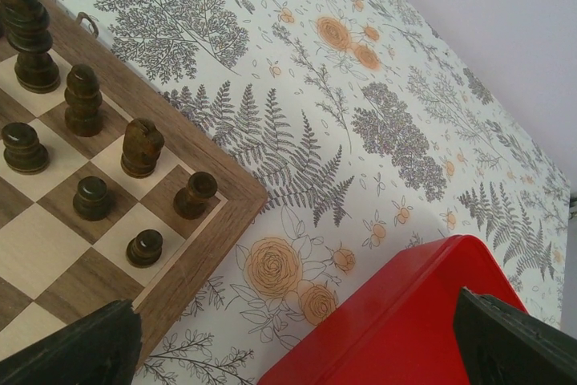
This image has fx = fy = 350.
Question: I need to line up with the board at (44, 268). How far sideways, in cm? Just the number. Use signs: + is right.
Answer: -11.1

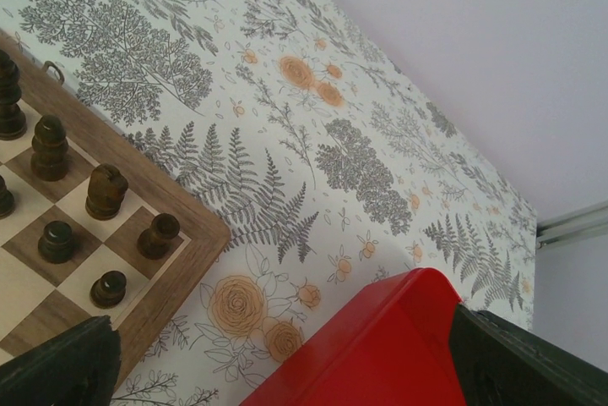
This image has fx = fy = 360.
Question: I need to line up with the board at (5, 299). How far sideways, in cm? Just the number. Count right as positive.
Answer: -12.6

